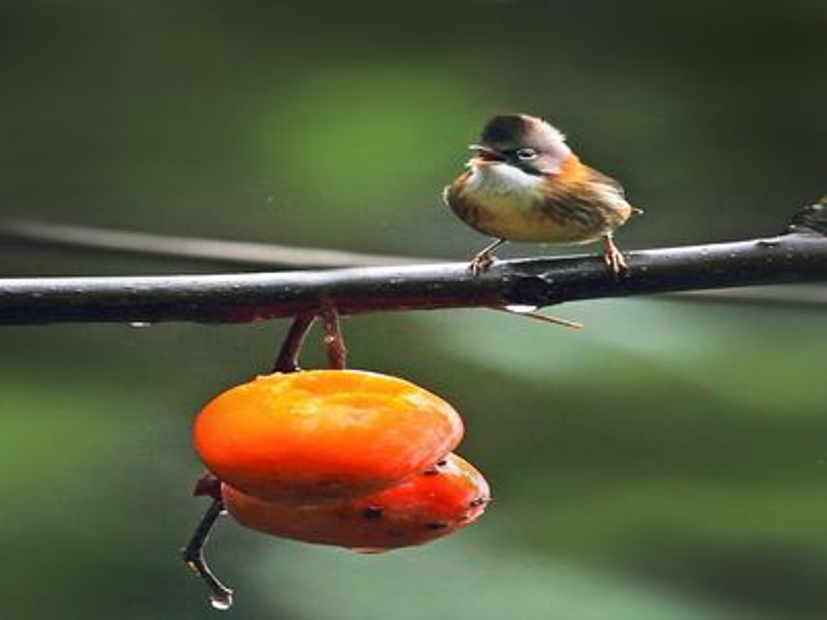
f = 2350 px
### the depth at the small bird? Use m. Digits only.
0.69

### The small bird at (536,191) and point (460,288): distance? Use m. Digits only.
0.09

### Find the depth of the fruit stem at (201,561). Use m. Digits only.
0.67

